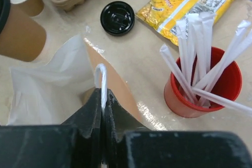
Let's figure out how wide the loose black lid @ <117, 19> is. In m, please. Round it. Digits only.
0.09
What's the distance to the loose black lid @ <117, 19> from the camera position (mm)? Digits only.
528
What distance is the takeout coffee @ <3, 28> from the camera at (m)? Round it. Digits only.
0.26
